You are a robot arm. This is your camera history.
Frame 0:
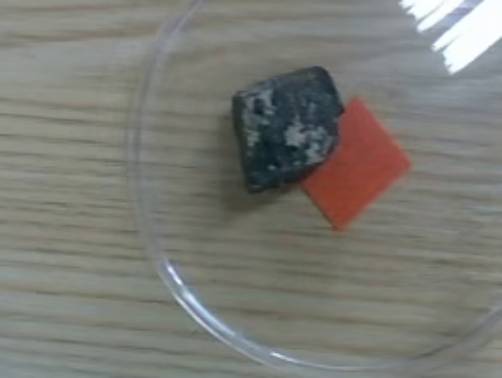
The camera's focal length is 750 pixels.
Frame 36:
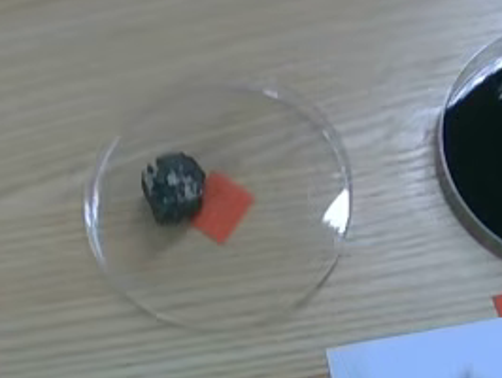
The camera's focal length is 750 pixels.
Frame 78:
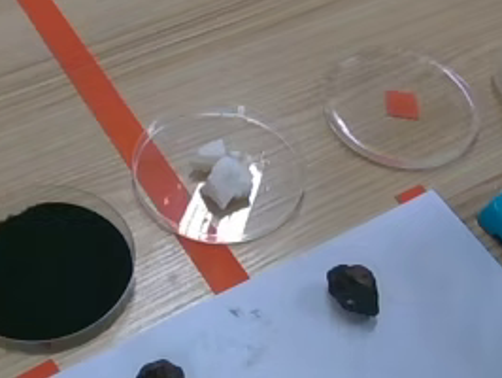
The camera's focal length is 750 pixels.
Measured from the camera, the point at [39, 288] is 34.8 cm away.
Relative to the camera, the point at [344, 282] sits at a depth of 35.1 cm.
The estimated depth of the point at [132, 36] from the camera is 46.9 cm.
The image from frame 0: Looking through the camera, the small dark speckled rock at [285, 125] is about 13.7 cm away.
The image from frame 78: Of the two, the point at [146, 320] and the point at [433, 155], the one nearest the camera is the point at [146, 320].
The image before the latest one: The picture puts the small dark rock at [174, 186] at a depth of 24.1 cm.
